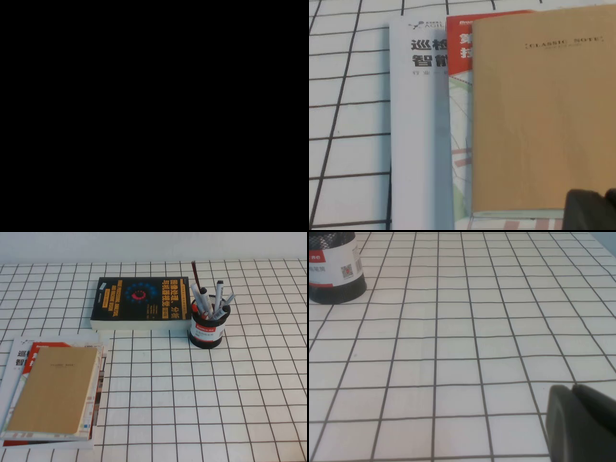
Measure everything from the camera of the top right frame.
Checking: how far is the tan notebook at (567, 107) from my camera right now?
30.9 cm from the camera.
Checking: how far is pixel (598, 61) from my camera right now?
34.5 cm from the camera.
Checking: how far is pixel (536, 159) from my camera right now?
27.7 cm from the camera.
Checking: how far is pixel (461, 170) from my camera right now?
28.7 cm from the camera.
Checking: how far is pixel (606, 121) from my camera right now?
29.6 cm from the camera.
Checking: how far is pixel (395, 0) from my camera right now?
53.1 cm from the camera.
